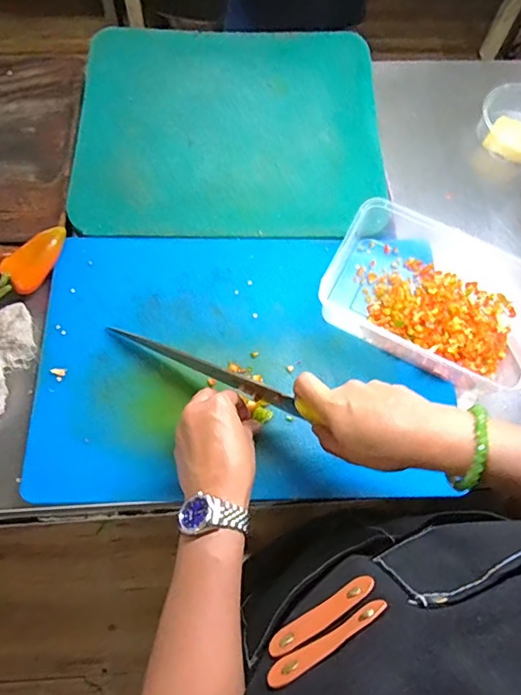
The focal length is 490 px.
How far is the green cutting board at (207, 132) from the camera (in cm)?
64.7
